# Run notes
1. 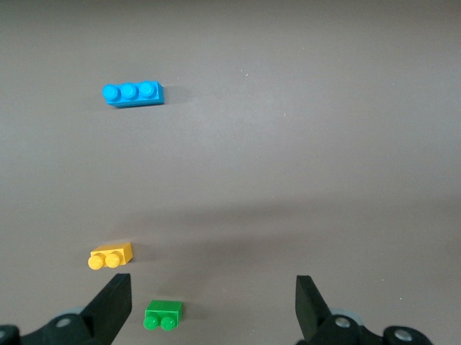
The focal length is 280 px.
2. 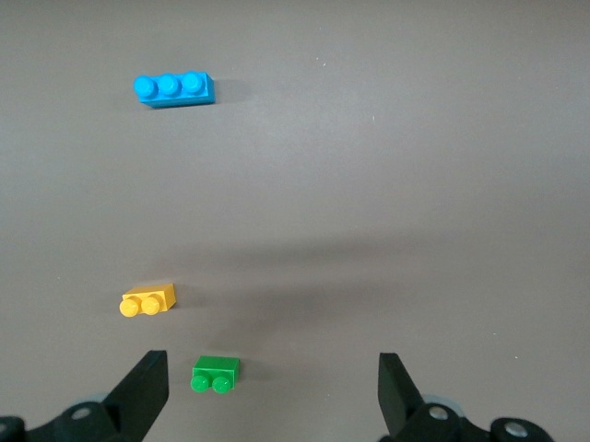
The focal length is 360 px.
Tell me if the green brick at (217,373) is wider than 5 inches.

No

